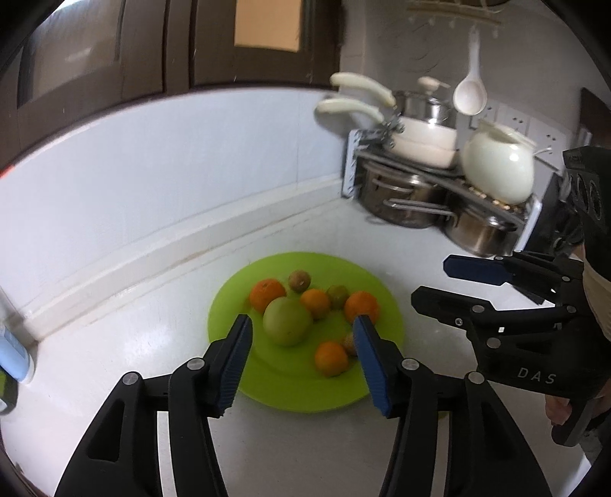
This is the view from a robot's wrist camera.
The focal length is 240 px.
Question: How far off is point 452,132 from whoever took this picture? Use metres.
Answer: 0.340

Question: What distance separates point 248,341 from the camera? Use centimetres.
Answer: 10.9

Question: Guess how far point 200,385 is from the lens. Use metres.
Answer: 0.069

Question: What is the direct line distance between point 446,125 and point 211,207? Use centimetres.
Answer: 46.2

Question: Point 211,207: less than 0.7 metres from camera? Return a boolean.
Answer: True

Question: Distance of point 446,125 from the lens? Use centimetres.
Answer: 33.7

